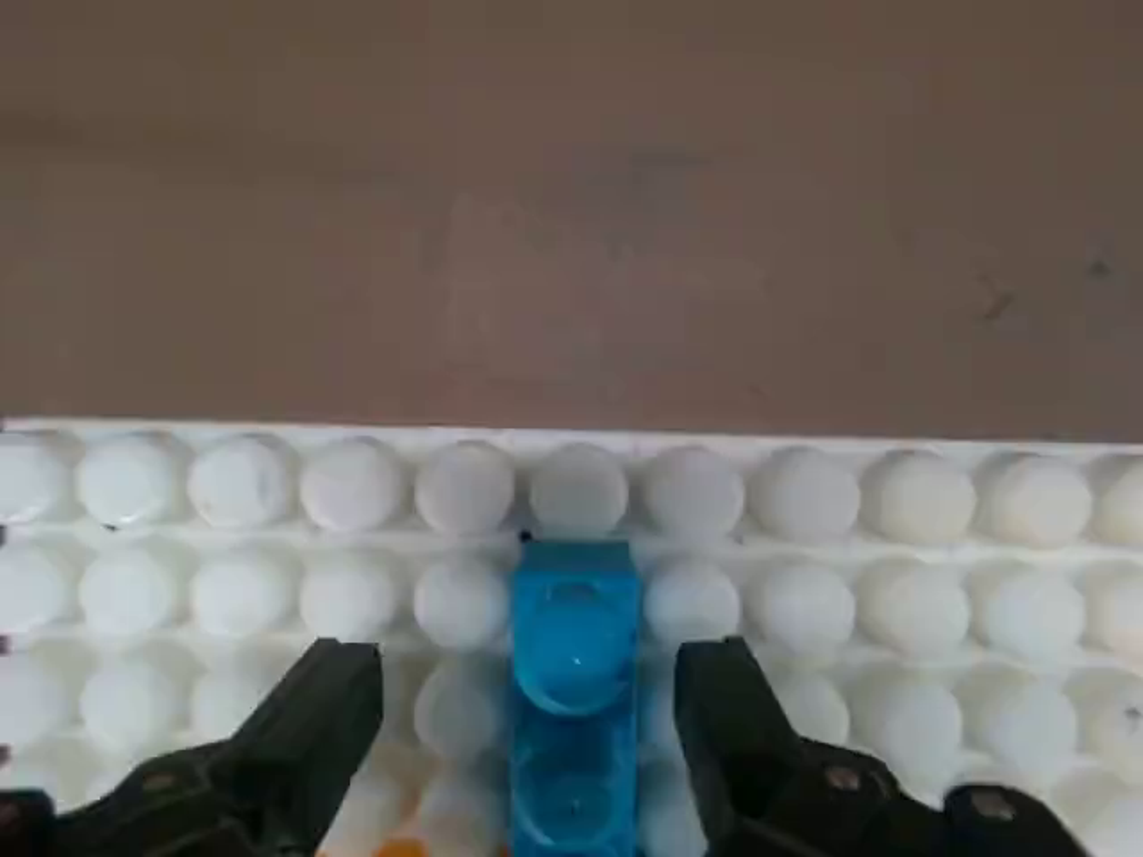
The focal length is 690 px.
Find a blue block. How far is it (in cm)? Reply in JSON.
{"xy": [574, 588], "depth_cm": 16.0}
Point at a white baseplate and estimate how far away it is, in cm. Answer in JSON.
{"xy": [934, 599], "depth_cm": 18.9}
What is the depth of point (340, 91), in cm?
22.0
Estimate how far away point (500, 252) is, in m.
0.222
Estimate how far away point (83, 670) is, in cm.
19.8
